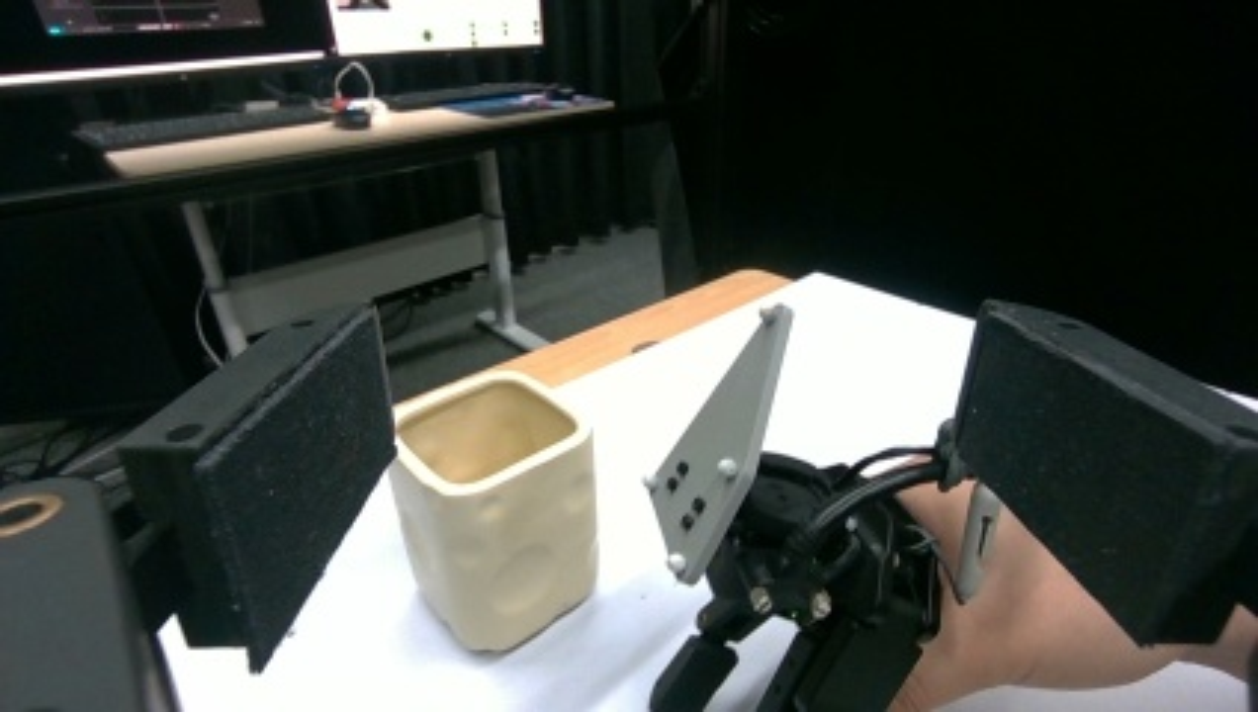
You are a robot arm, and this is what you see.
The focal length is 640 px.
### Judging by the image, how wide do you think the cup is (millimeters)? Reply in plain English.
About 97mm across.

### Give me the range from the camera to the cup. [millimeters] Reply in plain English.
I'd estimate 271mm.

